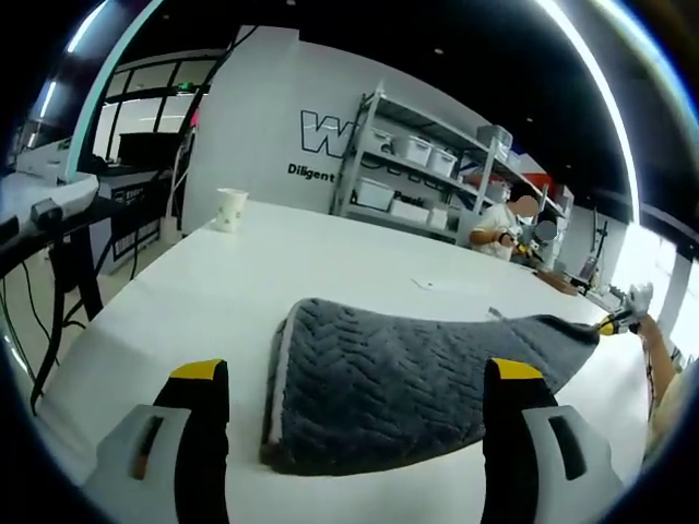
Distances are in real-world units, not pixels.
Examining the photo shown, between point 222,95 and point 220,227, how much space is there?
242.9 cm

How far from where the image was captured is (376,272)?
44.9cm

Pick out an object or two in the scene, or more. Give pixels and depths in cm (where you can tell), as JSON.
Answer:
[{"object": "metal shelf", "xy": [423, 173]}, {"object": "white counter", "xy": [197, 289], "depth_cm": 22.5}, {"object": "paper cup", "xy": [228, 209], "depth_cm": 41.2}, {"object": "person", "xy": [497, 231], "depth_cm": 136.9}, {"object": "grey towel", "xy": [399, 377], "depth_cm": 18.1}]

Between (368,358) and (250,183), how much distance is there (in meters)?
2.542

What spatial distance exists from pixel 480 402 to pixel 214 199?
273.0 cm

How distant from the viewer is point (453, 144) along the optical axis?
8.314 feet

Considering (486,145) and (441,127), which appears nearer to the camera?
(441,127)

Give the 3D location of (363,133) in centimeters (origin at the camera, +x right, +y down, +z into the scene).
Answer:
(7.9, -111.8, 182.5)

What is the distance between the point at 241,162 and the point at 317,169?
33.65 inches

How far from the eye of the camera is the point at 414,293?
0.397 meters

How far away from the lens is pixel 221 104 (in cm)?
176.2

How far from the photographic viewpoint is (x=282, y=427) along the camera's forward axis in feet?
0.340

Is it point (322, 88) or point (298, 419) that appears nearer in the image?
point (298, 419)

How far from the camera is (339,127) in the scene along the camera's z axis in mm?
2297

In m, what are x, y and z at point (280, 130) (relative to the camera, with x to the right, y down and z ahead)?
(-0.801, -1.411, 2.136)

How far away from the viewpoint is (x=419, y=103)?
2.362 m

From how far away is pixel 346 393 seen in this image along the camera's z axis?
15.0cm

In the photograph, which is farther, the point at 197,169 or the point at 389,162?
the point at 389,162
